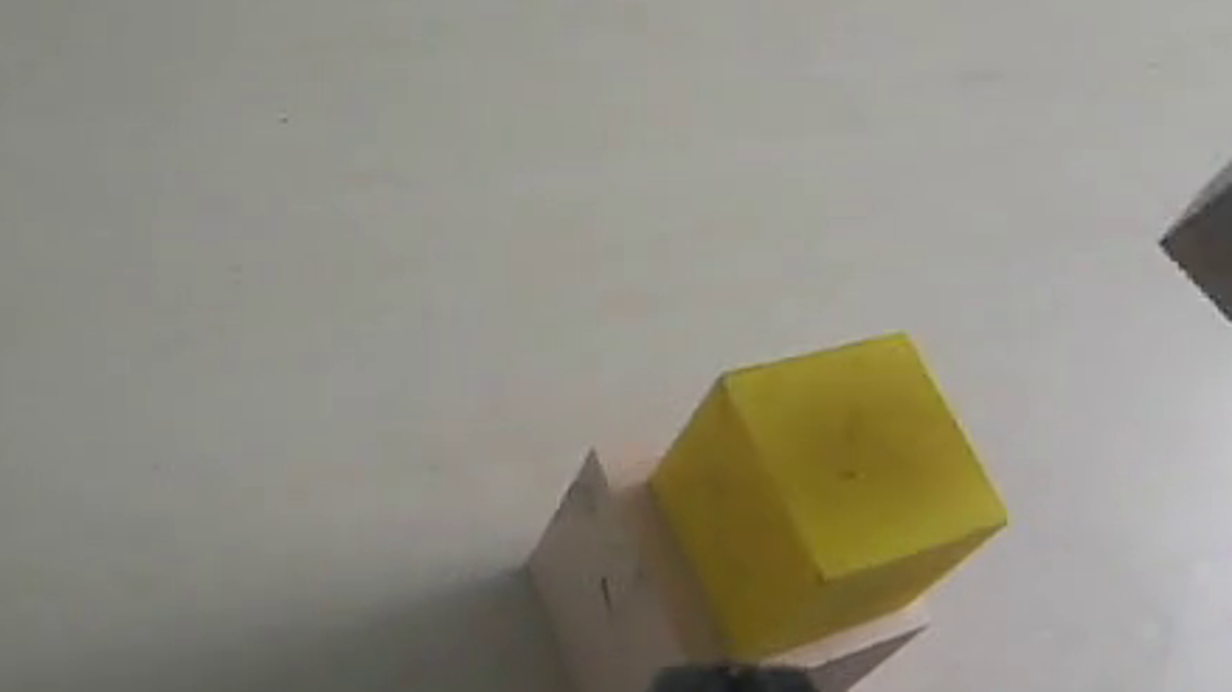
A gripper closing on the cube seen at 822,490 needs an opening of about 81 mm.
